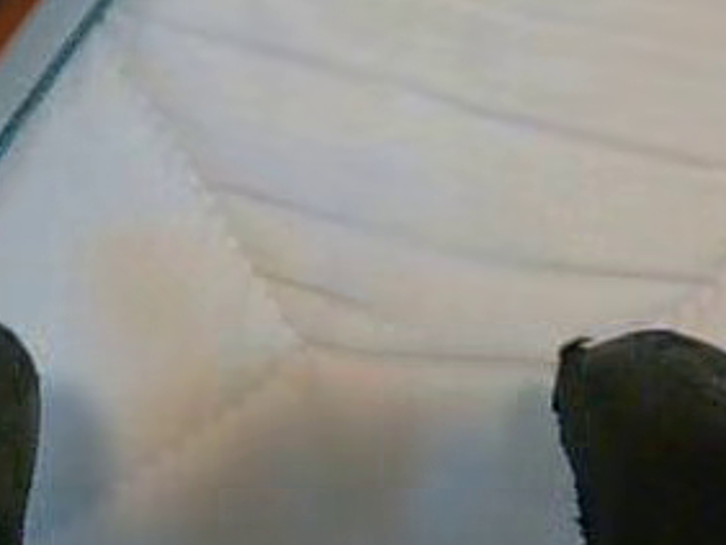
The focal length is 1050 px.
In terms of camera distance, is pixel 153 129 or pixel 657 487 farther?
pixel 153 129

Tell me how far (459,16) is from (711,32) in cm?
3.4

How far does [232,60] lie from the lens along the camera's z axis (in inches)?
5.52

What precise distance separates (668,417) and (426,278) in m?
0.049

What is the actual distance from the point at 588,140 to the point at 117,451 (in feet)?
0.236

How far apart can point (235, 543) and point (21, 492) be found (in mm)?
39

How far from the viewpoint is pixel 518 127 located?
0.458 ft

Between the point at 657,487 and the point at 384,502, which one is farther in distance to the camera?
the point at 384,502

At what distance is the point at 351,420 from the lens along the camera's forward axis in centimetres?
12.4

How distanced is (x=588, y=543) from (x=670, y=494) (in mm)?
23

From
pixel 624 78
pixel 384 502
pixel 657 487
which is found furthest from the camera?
pixel 624 78

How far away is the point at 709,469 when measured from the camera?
7.9 centimetres

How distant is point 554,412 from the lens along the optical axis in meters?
0.127

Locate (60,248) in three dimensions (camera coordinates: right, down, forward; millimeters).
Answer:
(-39, -3, 129)

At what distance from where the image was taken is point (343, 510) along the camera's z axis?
0.395ft

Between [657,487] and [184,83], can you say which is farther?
[184,83]

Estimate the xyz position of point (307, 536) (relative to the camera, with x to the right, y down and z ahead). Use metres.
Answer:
(-0.007, 0.030, 0.119)

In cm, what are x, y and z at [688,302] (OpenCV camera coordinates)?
(3.9, 0.4, 13.3)

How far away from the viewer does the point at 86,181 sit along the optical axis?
13.2cm

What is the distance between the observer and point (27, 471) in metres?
0.088

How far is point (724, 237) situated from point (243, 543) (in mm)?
70

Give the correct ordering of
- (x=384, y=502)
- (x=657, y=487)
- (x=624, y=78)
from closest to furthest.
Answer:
(x=657, y=487), (x=384, y=502), (x=624, y=78)

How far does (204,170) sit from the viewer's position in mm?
134
